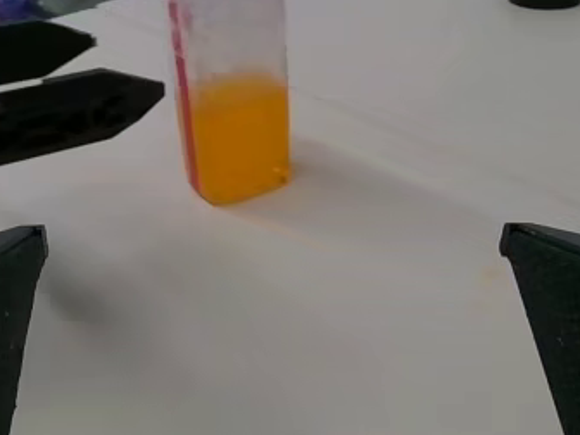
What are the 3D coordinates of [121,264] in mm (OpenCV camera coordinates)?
(-82, 23, 328)

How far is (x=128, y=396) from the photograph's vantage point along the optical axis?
258 mm

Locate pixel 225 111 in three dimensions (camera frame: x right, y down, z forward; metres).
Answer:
(-0.032, -0.053, 0.336)

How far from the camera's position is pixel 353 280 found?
1.025 ft

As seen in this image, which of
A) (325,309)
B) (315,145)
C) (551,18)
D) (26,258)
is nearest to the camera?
(26,258)

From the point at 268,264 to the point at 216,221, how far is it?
48mm

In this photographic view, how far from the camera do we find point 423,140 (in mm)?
420

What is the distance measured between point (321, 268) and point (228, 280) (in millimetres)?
44

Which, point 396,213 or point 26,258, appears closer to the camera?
point 26,258

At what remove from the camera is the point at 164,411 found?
251mm

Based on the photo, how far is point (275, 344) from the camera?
0.280 metres

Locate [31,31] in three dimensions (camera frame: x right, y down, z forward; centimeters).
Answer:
(-11.3, -8.2, 28.5)

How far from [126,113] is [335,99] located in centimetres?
23.0

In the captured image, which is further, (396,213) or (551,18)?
(551,18)

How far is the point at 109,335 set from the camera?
28.5 cm

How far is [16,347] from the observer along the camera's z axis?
3.39 inches

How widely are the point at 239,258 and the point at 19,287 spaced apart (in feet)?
0.797

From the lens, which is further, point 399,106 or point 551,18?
point 551,18

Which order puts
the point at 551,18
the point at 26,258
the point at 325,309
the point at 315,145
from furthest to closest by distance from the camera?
1. the point at 551,18
2. the point at 315,145
3. the point at 325,309
4. the point at 26,258

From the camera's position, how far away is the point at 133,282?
0.317 metres

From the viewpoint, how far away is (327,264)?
32.3cm

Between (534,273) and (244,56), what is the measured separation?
0.248m

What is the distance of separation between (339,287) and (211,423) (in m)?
0.091
